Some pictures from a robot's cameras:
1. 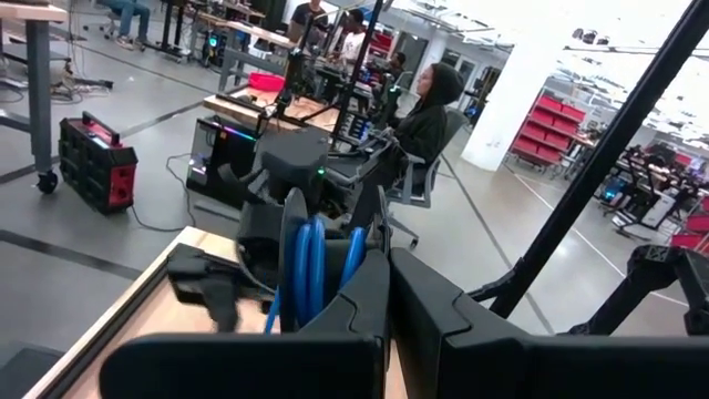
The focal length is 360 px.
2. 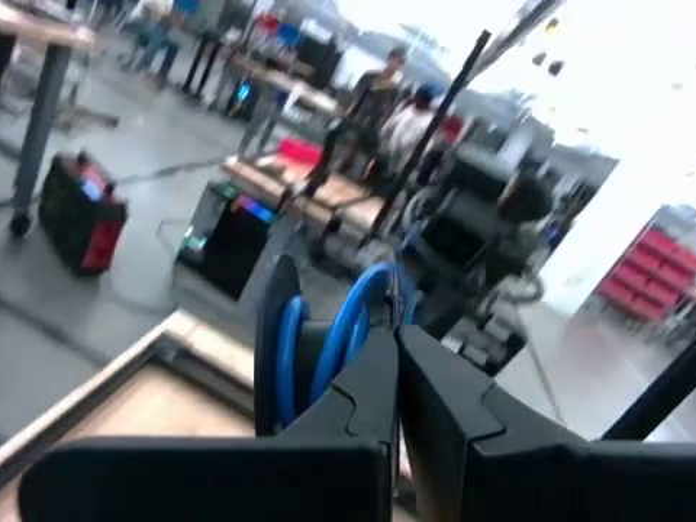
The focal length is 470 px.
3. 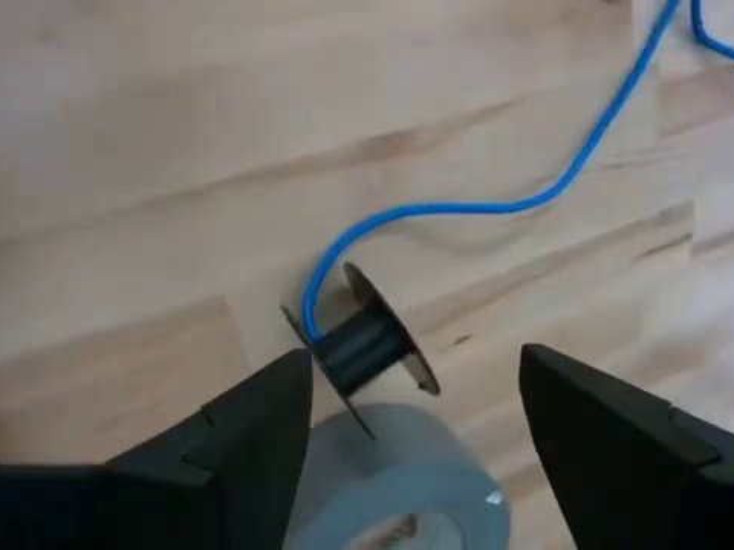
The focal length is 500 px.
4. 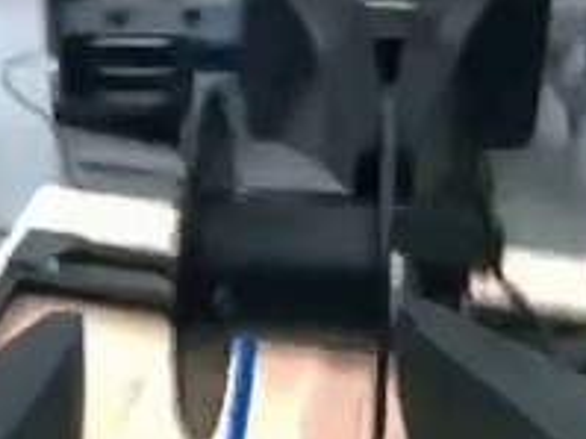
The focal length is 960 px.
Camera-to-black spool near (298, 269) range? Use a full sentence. From where the picture was taken, the black spool near (298, 269) is about 18 cm away.
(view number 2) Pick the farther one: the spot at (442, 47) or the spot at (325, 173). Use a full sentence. Comparing the spot at (442, 47) with the spot at (325, 173), the object at greater depth is the spot at (442, 47).
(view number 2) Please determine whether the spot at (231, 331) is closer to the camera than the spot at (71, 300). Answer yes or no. No.
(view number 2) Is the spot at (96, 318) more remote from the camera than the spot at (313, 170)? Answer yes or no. No.
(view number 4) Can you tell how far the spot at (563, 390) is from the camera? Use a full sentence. The camera is separated from the spot at (563, 390) by 8 cm.
